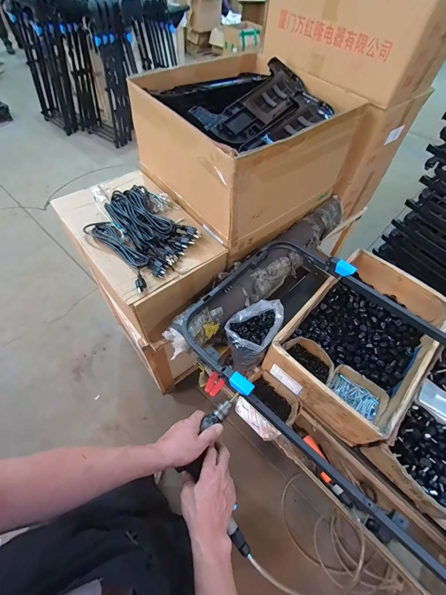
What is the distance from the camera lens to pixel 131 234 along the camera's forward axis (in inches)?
33.65

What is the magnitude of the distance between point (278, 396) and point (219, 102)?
929 mm

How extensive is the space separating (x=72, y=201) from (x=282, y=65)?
0.895 metres

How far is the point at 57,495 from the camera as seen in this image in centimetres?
40.9

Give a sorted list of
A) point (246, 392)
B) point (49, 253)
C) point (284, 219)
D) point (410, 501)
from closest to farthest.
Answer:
1. point (246, 392)
2. point (410, 501)
3. point (284, 219)
4. point (49, 253)

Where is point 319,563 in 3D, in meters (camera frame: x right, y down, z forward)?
(0.383, 1.053, 1.097)

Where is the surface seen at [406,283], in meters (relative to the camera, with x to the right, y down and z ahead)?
(0.622, -0.046, 0.936)

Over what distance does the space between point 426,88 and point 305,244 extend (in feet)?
2.205

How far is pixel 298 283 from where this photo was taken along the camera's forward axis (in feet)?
3.834

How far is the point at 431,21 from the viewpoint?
0.709m

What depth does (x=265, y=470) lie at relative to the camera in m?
1.361

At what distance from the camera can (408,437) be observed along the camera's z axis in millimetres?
762

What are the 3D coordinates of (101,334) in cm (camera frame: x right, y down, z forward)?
(-74.2, 22.7, 169.8)

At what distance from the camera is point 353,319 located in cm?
95.6

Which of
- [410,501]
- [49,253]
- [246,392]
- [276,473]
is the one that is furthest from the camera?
[49,253]

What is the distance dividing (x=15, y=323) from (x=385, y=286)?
199.3cm

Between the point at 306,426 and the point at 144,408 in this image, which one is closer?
the point at 306,426

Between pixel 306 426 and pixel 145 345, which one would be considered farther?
pixel 145 345

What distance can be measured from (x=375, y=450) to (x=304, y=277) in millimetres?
657

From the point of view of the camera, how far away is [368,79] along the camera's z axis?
2.761 ft

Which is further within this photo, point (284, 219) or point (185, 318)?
point (284, 219)

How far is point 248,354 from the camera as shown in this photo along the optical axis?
0.809m

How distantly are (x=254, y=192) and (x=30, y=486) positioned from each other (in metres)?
0.739
